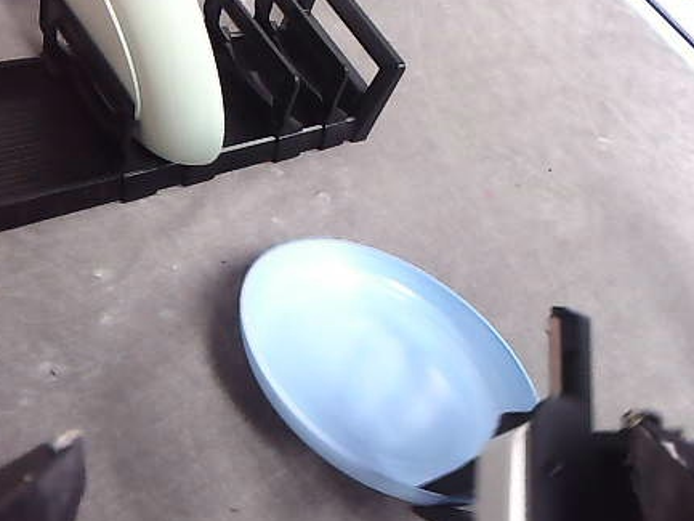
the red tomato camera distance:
Not in the image.
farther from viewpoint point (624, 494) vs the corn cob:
Corn cob not visible.
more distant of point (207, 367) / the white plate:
Point (207, 367).
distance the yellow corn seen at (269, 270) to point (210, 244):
Not in the image.
